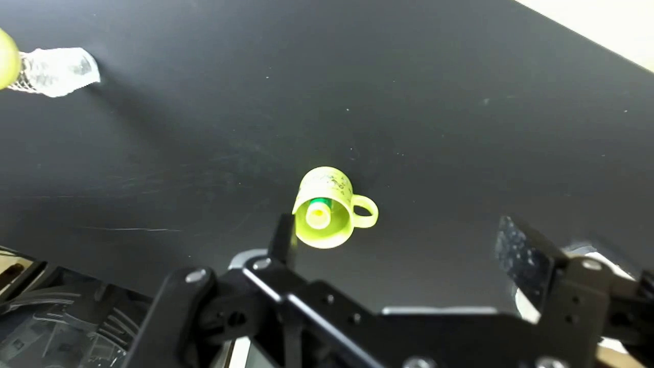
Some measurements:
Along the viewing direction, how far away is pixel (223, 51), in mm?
approx. 512 mm
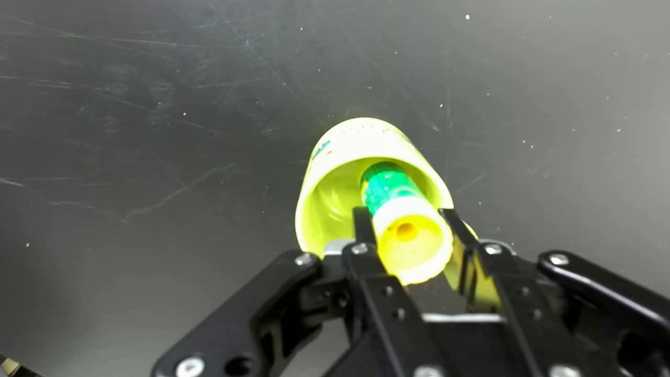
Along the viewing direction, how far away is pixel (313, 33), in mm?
approx. 261 mm
